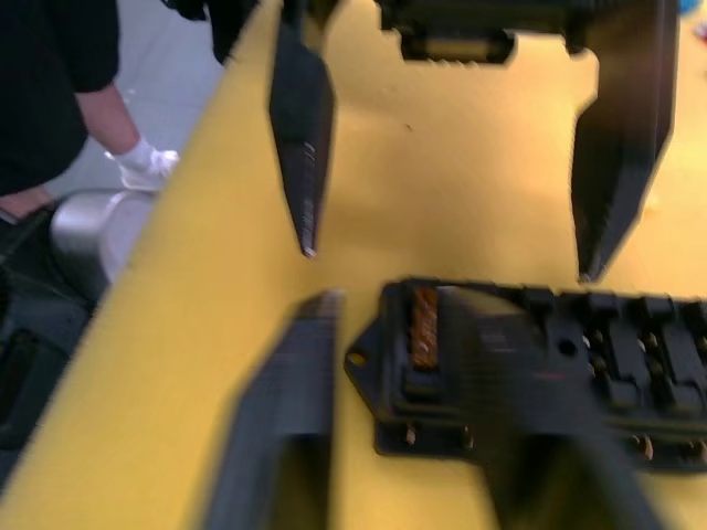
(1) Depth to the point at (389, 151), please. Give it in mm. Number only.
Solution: 187
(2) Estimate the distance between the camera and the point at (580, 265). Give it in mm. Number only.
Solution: 111
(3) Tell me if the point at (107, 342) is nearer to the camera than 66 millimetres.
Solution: No.
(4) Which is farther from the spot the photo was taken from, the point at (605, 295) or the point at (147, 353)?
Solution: point at (147, 353)
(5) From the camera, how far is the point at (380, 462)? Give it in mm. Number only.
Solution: 124
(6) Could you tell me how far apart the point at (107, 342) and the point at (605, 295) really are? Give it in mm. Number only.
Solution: 153
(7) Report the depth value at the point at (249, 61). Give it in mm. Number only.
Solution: 215
